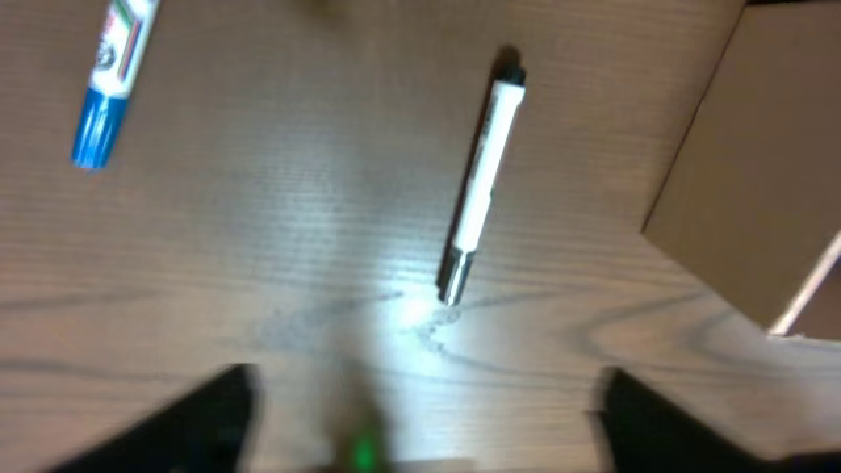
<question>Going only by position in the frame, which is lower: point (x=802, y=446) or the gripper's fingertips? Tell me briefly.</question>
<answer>In the frame, point (x=802, y=446) appears lower than the gripper's fingertips.</answer>
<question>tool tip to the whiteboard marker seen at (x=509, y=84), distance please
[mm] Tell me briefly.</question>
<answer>About 160 mm straight-line.</answer>
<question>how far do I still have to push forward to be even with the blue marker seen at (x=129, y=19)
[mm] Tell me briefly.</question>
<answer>125 mm more.</answer>
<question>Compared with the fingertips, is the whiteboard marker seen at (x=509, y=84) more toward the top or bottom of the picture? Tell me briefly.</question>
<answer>The whiteboard marker seen at (x=509, y=84) is closer to the top edge than the fingertips.</answer>
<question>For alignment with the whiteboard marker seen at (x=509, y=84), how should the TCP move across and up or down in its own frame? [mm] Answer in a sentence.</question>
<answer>It's 41 mm right and 48 mm up.</answer>
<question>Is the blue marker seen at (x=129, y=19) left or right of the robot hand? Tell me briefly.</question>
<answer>The blue marker seen at (x=129, y=19)? left.</answer>
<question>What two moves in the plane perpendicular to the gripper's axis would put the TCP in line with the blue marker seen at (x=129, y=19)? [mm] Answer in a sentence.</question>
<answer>Shift 121 mm left and 76 mm up.</answer>
